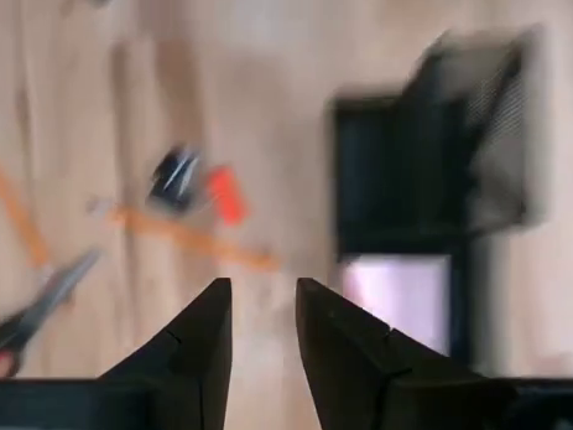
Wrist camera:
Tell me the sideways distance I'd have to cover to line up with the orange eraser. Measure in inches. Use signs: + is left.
0.8
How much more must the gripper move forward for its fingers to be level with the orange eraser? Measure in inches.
9.3
